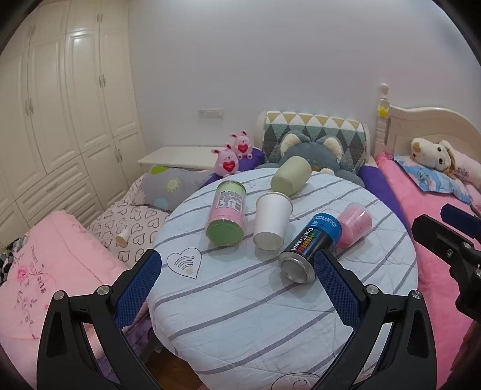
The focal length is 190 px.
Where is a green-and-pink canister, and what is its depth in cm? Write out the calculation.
Location: (226, 214)
Edges: (209, 212), (244, 214)
Size in the image = sqrt((244 - 209)^2 + (214 - 212)^2) = 35 px
Actual size: about 6.1 cm
Depth = focal length * actual size / size in the image = 190 * 6.1 / 35 = 33.1 cm
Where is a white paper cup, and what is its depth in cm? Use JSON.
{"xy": [272, 223], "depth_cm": 29.4}
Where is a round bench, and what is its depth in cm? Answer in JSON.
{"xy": [240, 300], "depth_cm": 23.4}
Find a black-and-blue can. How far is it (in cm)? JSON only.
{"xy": [309, 247], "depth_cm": 23.3}
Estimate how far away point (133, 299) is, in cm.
6.9
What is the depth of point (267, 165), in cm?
104.0
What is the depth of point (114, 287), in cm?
6.5
